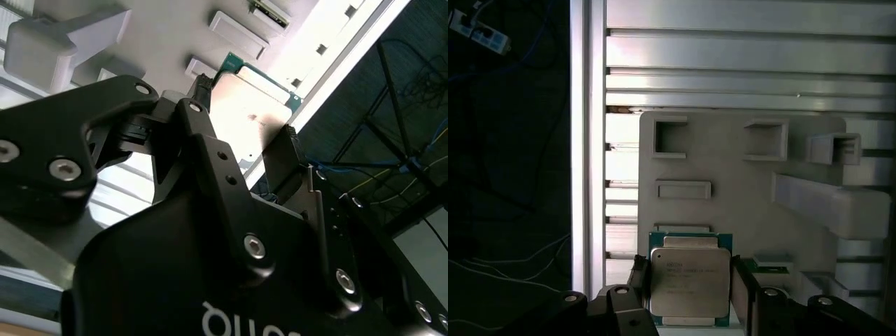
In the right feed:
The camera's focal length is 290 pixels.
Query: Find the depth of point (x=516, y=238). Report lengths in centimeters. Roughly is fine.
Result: 117
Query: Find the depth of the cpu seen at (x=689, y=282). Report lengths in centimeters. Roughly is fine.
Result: 15
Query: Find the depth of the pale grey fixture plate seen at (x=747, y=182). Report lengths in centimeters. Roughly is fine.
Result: 30
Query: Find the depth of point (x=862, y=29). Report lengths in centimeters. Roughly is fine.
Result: 30
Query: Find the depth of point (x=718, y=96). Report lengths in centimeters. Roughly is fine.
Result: 30
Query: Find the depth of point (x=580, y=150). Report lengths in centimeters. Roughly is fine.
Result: 31
